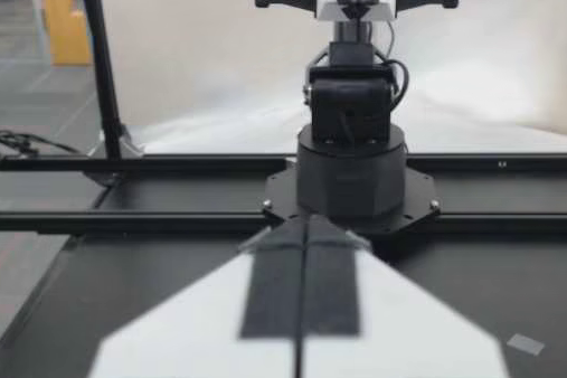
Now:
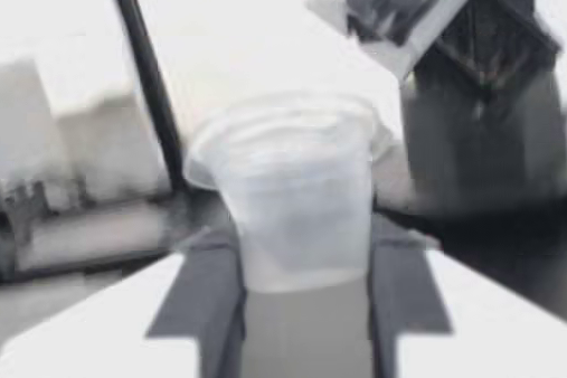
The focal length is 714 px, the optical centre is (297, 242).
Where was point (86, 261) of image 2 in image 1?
[40, 217]
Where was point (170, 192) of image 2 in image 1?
[104, 160]
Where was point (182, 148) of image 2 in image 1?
[122, 130]
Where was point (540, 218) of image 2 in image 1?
[378, 243]
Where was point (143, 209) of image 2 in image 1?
[82, 173]
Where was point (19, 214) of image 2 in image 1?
out of view
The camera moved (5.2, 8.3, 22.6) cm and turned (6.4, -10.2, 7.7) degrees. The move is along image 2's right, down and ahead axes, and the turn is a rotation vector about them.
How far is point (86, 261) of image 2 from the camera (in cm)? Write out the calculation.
Match in image 1: (40, 217)
Lens distortion: small
Corrected for the turn = (40, 217) rotated by (-6.4, 10.2, -7.7) degrees = (179, 321)
Disparity in x = 179 − 86 = 93 px
Pixels from centre = 179 − 297 = -118 px
Depth = (focal length × move right − pixels from centre × move ahead) ÷ disparity = (714 × 5.2 − (-118) × 22.6) ÷ 93 = (3712.8 − (-2666.8)) ÷ 93 = 6379.6 ÷ 93 = 68.6 cm
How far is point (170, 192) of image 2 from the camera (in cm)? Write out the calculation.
Match in image 1: (104, 160)
Lens distortion: small
Corrected for the turn = (104, 160) rotated by (-6.4, 10.2, -7.7) degrees = (232, 259)
Disparity in y = 259 − 192 = 67 px
Pixels from centre = 259 − 242 = 17 px
Depth = (focal length × move down − pixels from centre × move ahead) ÷ disparity = (714 × 8.3 − 17 × 22.6) ÷ 67 = (5926.2 − 384.2) ÷ 67 = 5542 ÷ 67 = 82.7 cm
